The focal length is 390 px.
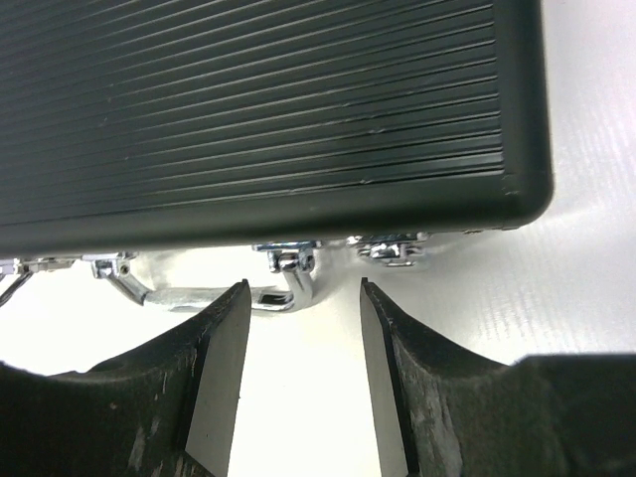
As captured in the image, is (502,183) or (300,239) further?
(300,239)

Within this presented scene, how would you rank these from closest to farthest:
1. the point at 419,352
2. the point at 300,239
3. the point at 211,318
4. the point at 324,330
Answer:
the point at 419,352 → the point at 211,318 → the point at 300,239 → the point at 324,330

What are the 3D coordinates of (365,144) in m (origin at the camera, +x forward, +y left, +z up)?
(0.122, -0.014, 0.030)

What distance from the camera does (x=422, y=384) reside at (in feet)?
0.204

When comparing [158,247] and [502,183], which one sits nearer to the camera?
[502,183]

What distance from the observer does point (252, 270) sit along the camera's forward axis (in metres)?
0.202

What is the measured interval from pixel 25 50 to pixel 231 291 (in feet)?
0.472

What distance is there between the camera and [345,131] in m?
0.125

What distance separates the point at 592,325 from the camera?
0.515 ft

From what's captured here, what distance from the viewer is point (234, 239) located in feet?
0.465

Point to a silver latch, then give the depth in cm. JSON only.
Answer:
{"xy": [393, 248], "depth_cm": 14.5}

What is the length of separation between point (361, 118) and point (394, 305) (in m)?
0.059

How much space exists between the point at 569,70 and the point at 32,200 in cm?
23.5

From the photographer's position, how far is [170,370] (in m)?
0.073

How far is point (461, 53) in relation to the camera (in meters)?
0.113

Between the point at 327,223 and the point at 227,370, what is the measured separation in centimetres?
5.4

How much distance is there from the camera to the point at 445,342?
0.089m

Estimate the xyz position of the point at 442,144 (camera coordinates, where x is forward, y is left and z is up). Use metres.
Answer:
(0.115, -0.036, 0.028)
